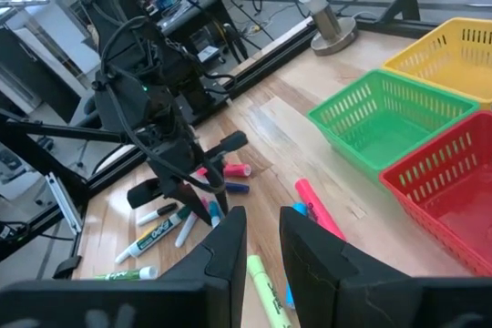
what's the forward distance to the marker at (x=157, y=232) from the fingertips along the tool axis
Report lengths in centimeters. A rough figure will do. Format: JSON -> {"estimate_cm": 30}
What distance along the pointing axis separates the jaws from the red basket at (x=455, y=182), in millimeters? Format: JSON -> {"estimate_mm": 166}
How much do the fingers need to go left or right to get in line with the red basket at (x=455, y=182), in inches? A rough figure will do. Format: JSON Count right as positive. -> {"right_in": 8}
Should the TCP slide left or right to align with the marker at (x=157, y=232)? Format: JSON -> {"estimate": "left"}
